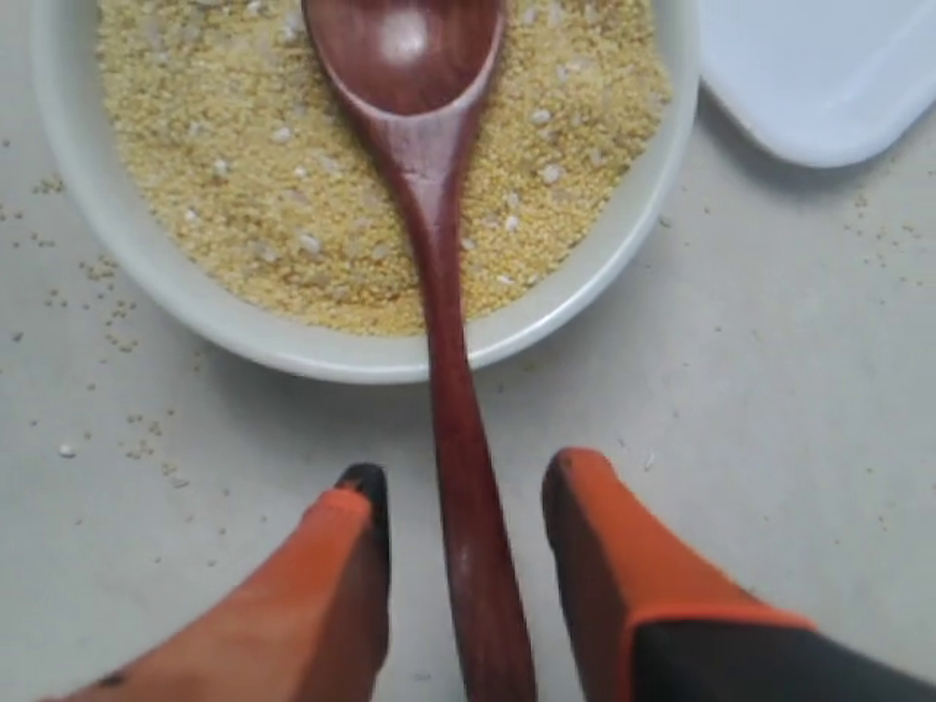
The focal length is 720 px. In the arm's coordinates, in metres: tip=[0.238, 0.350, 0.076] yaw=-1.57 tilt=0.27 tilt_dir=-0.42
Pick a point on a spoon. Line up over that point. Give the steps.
Spoon: at (407, 65)
Spot straight below the gripper: (469, 504)
Offset right in the image ≈ -0.011 m
Offset up in the image ≈ 0.083 m
Image right, in the arm's axes = (cos(yaw), sin(yaw)) = (cos(-1.57), sin(-1.57)) = (0.001, -1.000)
Image up, in the arm's axes = (-sin(yaw), cos(yaw)) = (1.000, 0.001)
Move = offset right × image right + offset up × image up = -0.011 × (0.001, -1.000) + 0.083 × (1.000, 0.001) = (0.083, 0.011) m
Target = tip + move = (0.238, 0.350) + (0.083, 0.011) = (0.321, 0.361) m
Distance to move = √(0.083² + 0.011²) = 0.084 m
Lined up to begin with (within 0.02 m)? 0.084 ≥ 0.02, so no
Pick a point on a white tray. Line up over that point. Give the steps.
White tray: at (824, 79)
Spot straight below the gripper: (469, 504)
Offset right in the image ≈ 0.111 m
Offset up in the image ≈ 0.095 m
Image right, in the arm's axes = (cos(yaw), sin(yaw)) = (cos(-1.57), sin(-1.57)) = (0.001, -1.000)
Image up, in the arm's axes = (-sin(yaw), cos(yaw)) = (1.000, 0.001)
Move = offset right × image right + offset up × image up = 0.111 × (0.001, -1.000) + 0.095 × (1.000, 0.001) = (0.095, -0.111) m
Target = tip + move = (0.238, 0.350) + (0.095, -0.111) = (0.333, 0.239) m
Distance to move = √(0.095² + (-0.111)²) = 0.146 m
Lined up to begin with (within 0.02 m)? 0.146 ≥ 0.02, so no
